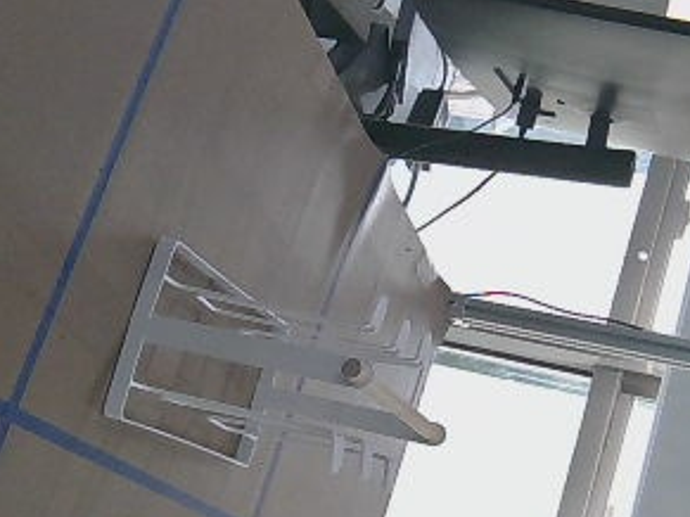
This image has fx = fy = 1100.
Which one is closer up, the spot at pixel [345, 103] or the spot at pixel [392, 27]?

The spot at pixel [345, 103] sits closer.

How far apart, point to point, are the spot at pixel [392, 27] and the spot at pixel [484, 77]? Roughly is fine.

12 cm

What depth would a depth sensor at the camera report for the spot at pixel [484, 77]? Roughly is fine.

Maybe 124 cm.

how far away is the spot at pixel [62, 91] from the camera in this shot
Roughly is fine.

The depth is 66 cm.

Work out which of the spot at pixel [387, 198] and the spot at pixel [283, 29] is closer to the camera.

That would be the spot at pixel [283, 29].

